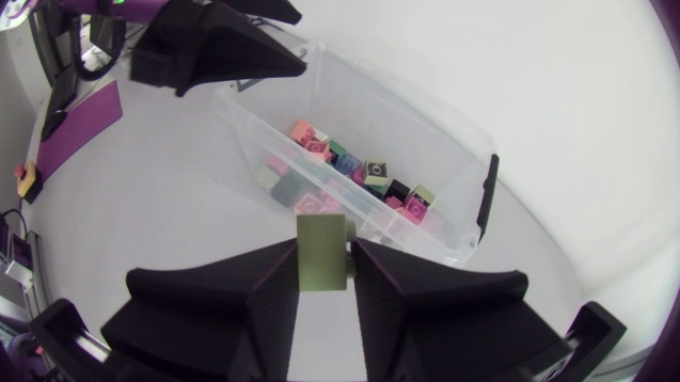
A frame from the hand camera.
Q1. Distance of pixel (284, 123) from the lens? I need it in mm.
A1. 342 millimetres

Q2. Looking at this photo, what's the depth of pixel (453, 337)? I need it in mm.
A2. 36 millimetres

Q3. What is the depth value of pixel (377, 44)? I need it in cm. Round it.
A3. 51 centimetres

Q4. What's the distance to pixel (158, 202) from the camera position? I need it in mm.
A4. 308 millimetres

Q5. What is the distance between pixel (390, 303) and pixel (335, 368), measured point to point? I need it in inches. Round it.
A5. 11 inches

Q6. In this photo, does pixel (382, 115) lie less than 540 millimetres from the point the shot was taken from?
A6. yes

